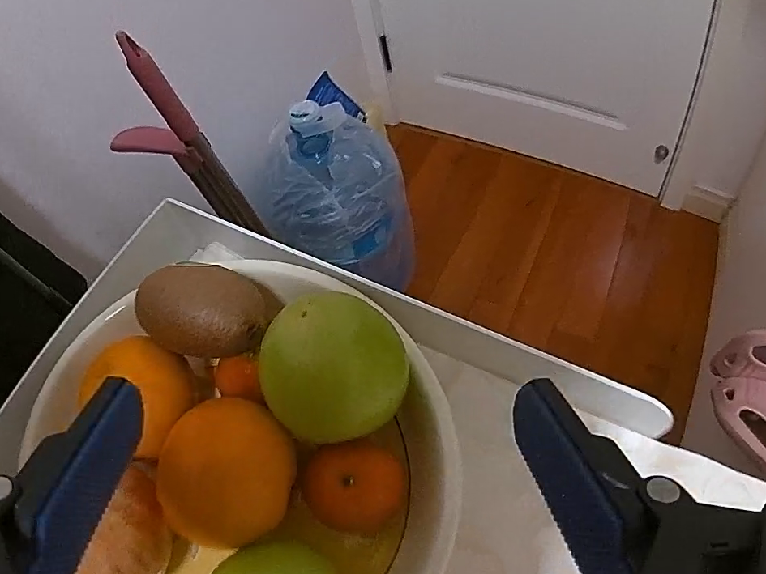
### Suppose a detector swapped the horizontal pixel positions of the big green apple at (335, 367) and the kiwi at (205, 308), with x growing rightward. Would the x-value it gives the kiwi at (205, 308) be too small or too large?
too large

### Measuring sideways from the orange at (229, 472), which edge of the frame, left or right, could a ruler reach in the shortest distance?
left

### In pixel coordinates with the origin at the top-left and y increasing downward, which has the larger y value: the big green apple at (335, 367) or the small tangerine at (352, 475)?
the small tangerine

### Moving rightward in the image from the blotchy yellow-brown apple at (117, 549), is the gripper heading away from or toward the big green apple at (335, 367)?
toward

